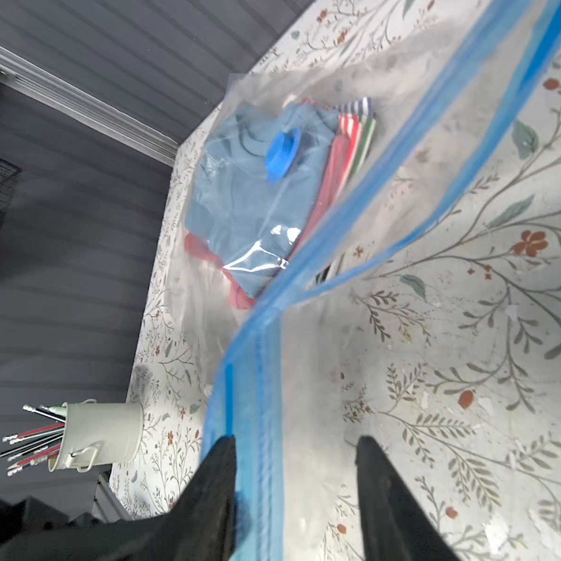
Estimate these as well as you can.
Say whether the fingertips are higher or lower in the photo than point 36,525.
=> Higher.
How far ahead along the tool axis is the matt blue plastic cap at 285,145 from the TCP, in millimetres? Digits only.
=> 242
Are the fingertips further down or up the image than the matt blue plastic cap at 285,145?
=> Down.
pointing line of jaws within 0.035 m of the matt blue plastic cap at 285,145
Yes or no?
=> No.
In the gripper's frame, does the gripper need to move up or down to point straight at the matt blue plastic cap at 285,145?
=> up
